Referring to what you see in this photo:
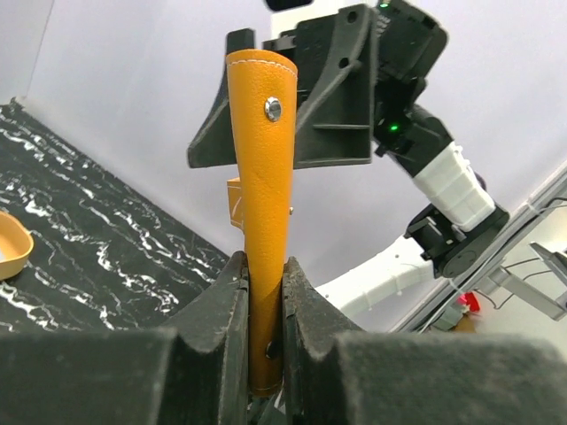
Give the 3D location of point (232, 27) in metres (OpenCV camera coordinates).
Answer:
(-0.100, -0.361, 0.746)

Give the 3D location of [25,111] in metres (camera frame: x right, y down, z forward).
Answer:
(-0.583, -0.229, 0.841)

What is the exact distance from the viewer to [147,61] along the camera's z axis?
2.620 ft

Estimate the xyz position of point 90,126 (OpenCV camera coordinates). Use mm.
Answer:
(-445, -200, 869)

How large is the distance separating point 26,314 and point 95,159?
0.502 meters

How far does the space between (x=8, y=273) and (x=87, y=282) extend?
108mm

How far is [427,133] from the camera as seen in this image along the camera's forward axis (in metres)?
0.366

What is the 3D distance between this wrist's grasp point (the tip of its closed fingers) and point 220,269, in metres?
0.667

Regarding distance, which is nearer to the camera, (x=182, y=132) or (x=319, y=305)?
(x=319, y=305)

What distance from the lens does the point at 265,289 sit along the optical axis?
0.116 m

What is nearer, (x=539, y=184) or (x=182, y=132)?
(x=539, y=184)

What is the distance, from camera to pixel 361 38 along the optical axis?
23.9cm

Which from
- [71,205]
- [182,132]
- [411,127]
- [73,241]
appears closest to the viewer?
[411,127]

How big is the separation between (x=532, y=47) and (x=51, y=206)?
869 mm

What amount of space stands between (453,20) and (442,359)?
0.775 meters

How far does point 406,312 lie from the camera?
85.4 cm

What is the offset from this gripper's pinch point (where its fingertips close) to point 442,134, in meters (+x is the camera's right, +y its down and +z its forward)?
(0.166, -0.098, 0.238)

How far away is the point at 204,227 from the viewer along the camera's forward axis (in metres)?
0.868

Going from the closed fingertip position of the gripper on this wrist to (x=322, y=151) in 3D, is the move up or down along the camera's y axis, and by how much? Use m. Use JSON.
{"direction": "up", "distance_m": 0.057}

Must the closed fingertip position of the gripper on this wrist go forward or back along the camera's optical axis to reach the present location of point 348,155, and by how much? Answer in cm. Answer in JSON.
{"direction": "forward", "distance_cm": 10.7}

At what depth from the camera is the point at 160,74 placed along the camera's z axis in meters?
0.801

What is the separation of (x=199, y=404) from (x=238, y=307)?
0.042 m

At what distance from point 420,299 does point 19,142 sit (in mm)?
890

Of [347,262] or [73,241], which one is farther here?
[347,262]

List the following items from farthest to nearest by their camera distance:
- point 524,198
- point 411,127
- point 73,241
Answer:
point 524,198 → point 73,241 → point 411,127

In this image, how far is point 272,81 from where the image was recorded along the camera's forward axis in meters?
0.107

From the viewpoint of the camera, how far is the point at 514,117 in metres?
0.696
